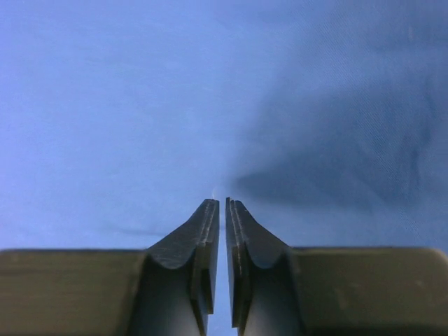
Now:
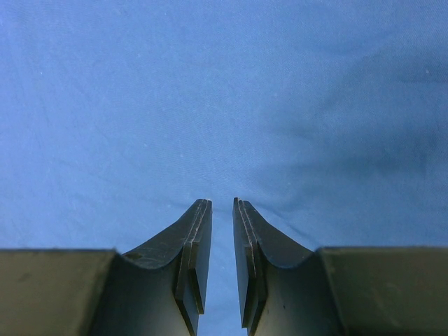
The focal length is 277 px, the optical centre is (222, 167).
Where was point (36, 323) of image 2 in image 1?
on the gripper
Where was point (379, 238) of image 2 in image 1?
hidden
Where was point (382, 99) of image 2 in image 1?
[353, 77]
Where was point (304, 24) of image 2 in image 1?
out of view
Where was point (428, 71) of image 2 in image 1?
[412, 31]
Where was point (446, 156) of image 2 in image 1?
[445, 146]
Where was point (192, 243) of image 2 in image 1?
on the gripper
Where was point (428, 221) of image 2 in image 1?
[426, 229]
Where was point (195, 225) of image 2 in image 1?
on the gripper
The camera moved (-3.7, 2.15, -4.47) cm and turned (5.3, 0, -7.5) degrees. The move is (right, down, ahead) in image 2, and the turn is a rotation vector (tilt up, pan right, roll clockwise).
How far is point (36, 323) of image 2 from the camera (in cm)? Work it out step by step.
Same point in image 1: it moves with the camera, so can't triangulate
Depth by eye ≈ 2.8 cm
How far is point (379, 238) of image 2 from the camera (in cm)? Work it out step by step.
Same point in image 1: hidden, so can't triangulate
Depth by eye ≈ 19.1 cm
